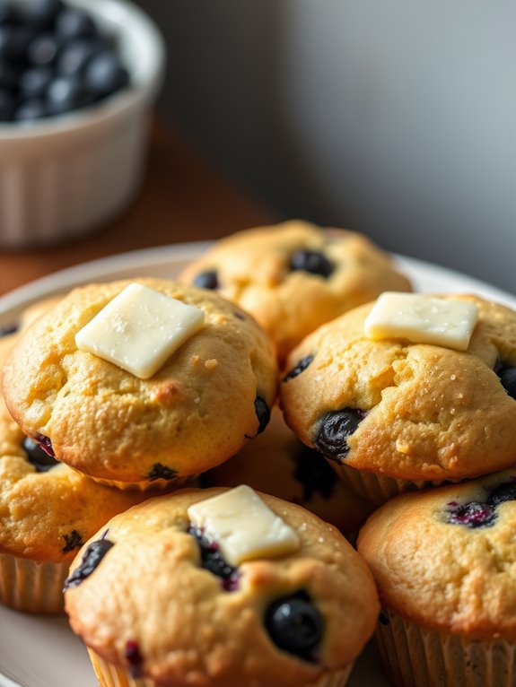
The camera sees the melting butter square near <139, 329> at a depth of 15 inches.
The depth at the point at <234, 530> is 14 inches.
The blueberry near <294, 625> sits 13 inches from the camera.
The camera is separated from the blueberry muffin near <295, 276> by 18 inches.
From the lens, the point at <385, 381> is about 15 inches away.
Of the point at <472, 544> and the point at <389, 47>, the one in front from the camera's view is the point at <472, 544>.
Straight-line distance, the melting butter square near <139, 329> to the blueberry muffin near <295, 276>: 3 inches.
